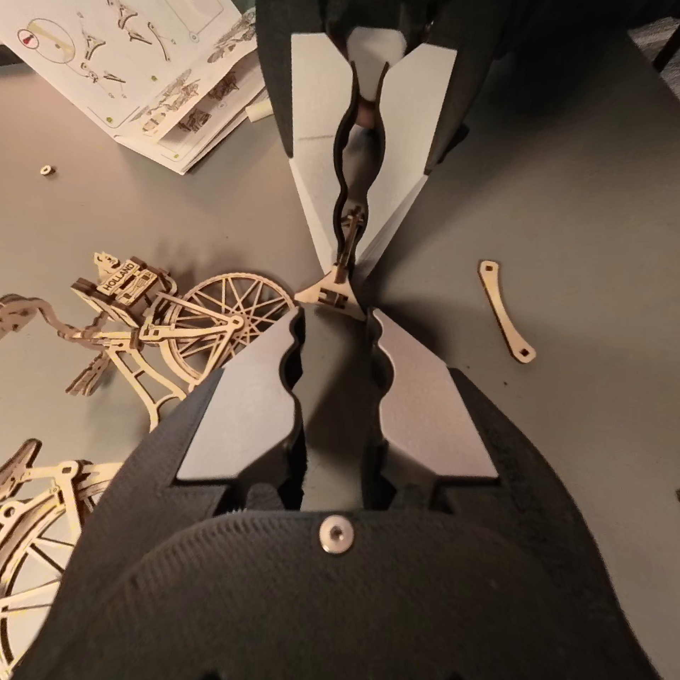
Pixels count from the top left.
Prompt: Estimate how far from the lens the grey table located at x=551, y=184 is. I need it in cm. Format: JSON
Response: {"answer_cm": 16.6}

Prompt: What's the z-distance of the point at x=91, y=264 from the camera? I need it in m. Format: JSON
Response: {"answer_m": 0.194}

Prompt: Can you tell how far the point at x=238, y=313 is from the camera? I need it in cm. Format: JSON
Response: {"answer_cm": 15.4}

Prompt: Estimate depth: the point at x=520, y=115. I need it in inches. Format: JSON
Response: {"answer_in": 7.3}

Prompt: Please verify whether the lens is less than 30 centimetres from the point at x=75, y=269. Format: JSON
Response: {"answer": true}

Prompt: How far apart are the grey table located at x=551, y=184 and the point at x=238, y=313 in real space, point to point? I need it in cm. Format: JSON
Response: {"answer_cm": 19.4}

